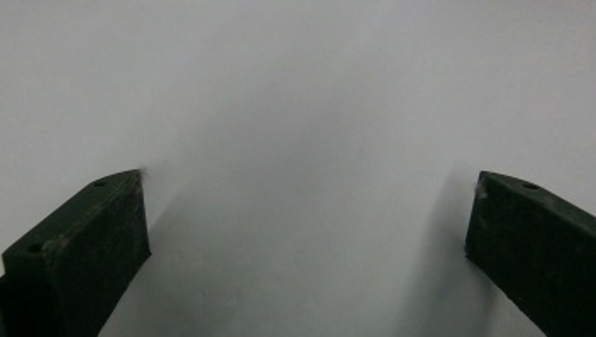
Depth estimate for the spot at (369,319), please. Around 9.4 centimeters
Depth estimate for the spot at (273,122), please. Around 11.4 centimeters
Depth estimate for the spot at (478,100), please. Around 12.1 centimeters
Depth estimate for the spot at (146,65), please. Around 12.0 centimeters
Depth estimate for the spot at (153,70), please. Around 11.9 centimeters
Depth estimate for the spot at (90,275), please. Around 6.4 centimeters
